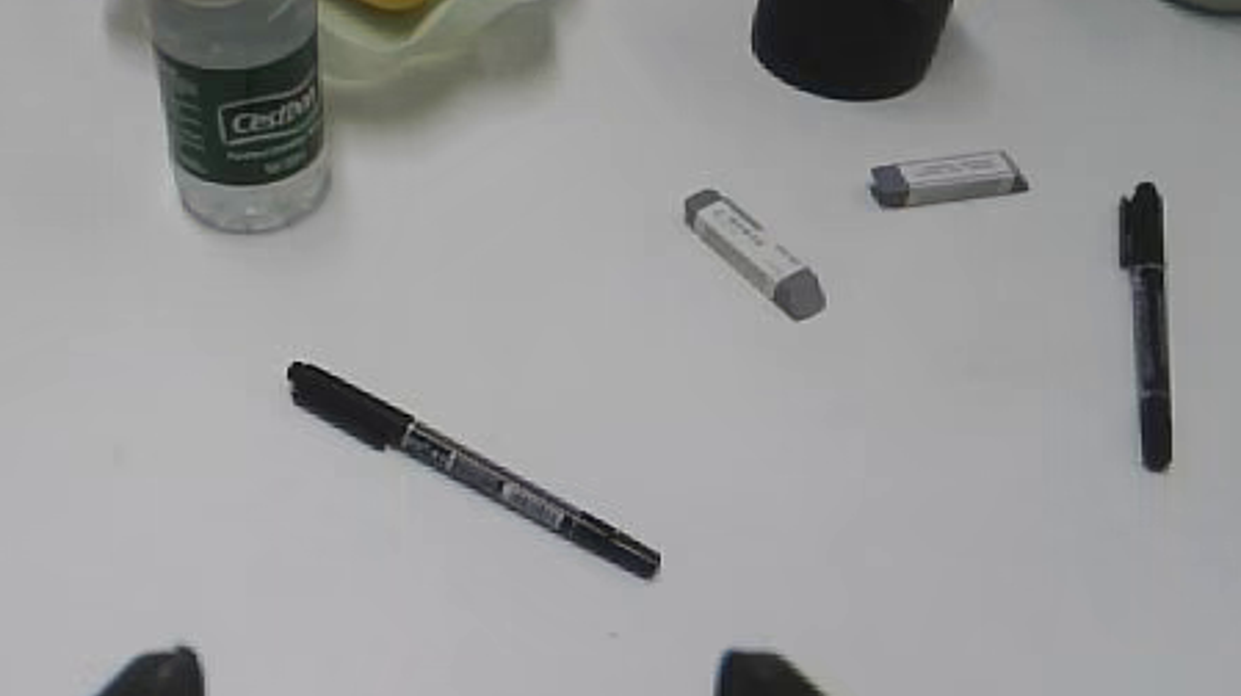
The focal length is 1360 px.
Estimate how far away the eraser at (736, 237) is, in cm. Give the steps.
True size: about 6.6 cm
Endpoints: (692, 197), (820, 312)
Size in pixels = sqrt((820 - 692)^2 + (312 - 197)^2) = 172 px
Depth = focal length * true size / size in pixels = 1360 * 6.6 / 172 = 52.2 cm
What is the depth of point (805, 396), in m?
0.471
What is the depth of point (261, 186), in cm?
49.5
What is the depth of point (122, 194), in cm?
52.9
